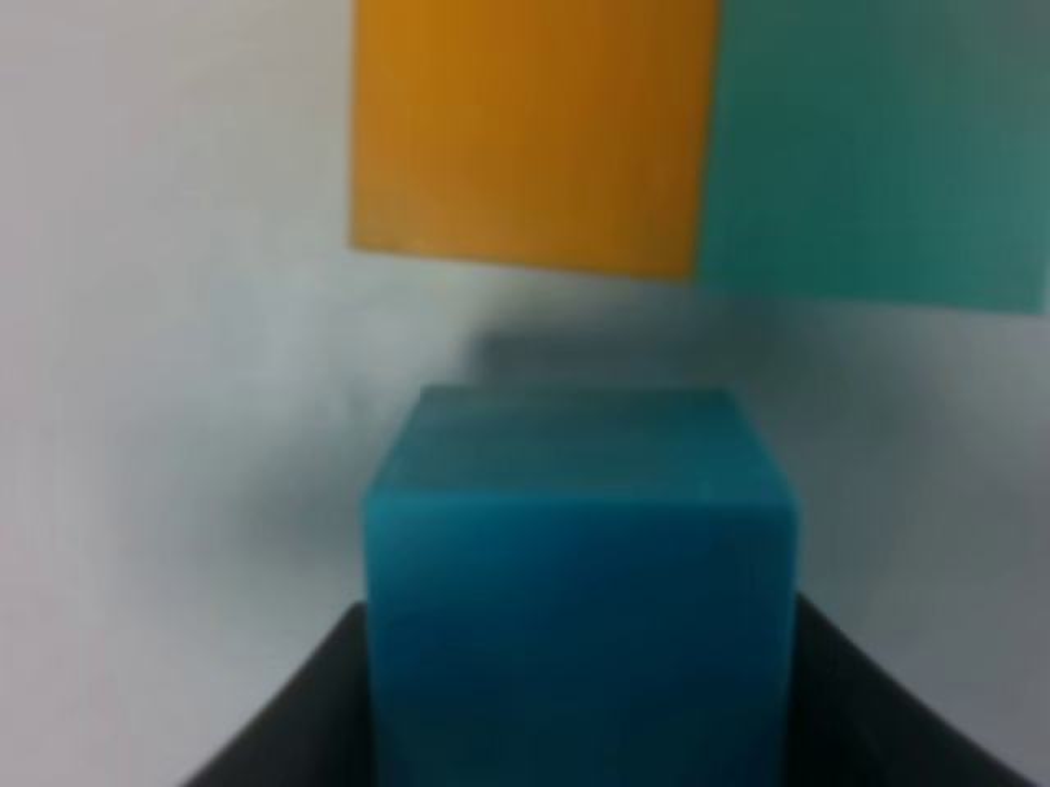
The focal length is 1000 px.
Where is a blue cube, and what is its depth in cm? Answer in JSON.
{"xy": [579, 556], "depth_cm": 9.8}
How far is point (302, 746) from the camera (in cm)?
10.0
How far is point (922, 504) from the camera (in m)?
0.161
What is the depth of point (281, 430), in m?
0.163
